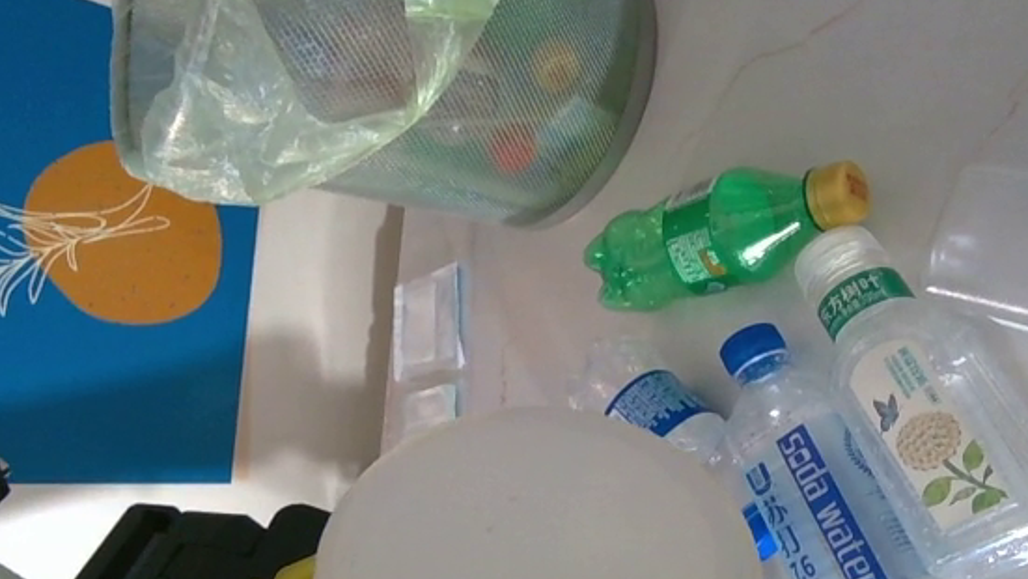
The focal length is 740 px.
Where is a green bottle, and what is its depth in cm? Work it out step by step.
Pixel: (730, 230)
Endpoints: (605, 282), (865, 176)
Size in the image = sqrt((865 - 605)^2 + (282 - 176)^2) = 281 px
True size ≈ 14.9 cm
Distance = focal length * true size / size in the image = 740 * 14.9 / 281 = 39.2 cm
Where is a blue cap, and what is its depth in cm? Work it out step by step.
Pixel: (760, 338)
Endpoints: (722, 361), (778, 333)
Size in the image = sqrt((778 - 722)^2 + (361 - 333)^2) = 63 px
True size ≈ 3.1 cm
Distance = focal length * true size / size in the image = 740 * 3.1 / 63 = 36.4 cm
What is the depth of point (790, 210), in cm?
35.5
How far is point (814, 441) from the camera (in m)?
0.322
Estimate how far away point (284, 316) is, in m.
0.743
